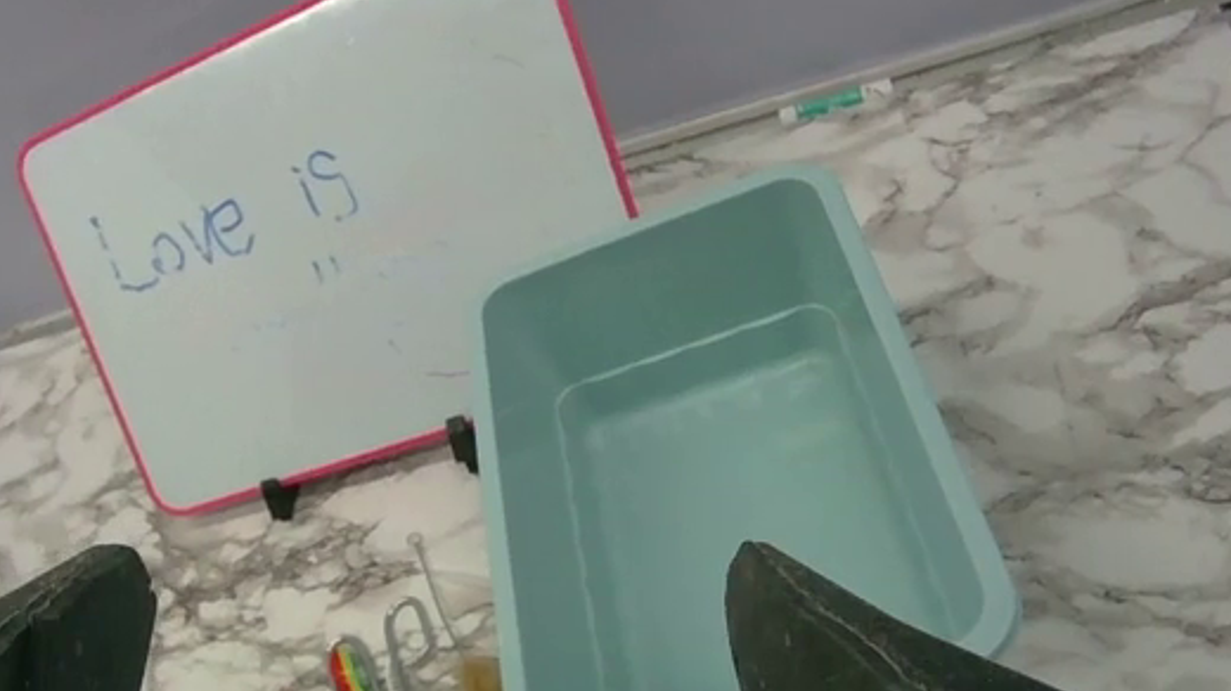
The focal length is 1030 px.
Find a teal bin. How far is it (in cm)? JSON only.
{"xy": [704, 396], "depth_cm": 65.8}
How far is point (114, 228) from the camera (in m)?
0.74
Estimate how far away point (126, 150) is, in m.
0.72
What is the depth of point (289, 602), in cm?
72.9
